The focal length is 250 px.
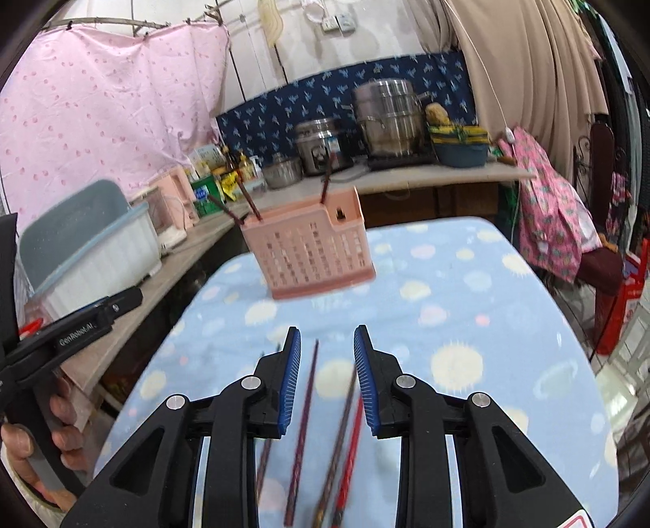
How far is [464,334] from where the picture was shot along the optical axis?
0.268 meters

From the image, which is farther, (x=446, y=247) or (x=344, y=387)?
(x=446, y=247)

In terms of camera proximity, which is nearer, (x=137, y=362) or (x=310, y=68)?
(x=137, y=362)

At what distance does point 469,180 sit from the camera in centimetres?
68.7

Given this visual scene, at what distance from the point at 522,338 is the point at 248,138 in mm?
1542

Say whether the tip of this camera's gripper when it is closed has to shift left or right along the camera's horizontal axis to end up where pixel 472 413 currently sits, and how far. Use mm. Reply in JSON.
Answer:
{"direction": "right", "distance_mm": 42}

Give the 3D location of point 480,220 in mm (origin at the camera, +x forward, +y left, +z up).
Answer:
(491, -353, 121)

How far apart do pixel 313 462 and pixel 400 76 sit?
1448 millimetres

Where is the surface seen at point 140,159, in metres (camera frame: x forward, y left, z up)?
(0.740, 0.761, 0.466)

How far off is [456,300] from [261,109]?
1389mm

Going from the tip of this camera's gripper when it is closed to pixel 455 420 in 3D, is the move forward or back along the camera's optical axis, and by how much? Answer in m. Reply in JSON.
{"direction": "back", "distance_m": 0.068}

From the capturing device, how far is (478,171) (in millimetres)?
713

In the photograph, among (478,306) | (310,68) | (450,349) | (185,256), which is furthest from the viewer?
(310,68)

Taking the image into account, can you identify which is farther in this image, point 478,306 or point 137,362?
point 137,362

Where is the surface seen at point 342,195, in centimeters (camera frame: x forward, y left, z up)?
(40.0, -2.6, 12.7)

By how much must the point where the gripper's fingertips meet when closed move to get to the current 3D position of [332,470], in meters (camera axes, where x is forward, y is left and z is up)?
(0.052, -0.004, -0.148)

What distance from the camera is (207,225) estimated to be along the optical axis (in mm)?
807

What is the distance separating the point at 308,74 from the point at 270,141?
0.465 metres

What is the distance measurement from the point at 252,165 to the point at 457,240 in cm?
113.6

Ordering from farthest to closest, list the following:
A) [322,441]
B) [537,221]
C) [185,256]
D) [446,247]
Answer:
1. [537,221]
2. [185,256]
3. [446,247]
4. [322,441]

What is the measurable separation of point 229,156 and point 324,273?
3.757 ft

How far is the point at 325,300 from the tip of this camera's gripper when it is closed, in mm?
276

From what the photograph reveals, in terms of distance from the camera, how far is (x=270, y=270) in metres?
0.416

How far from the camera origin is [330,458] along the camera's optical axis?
195 millimetres

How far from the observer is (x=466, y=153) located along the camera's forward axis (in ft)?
2.343

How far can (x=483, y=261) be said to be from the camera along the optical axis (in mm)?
369

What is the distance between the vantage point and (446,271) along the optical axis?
0.377 m
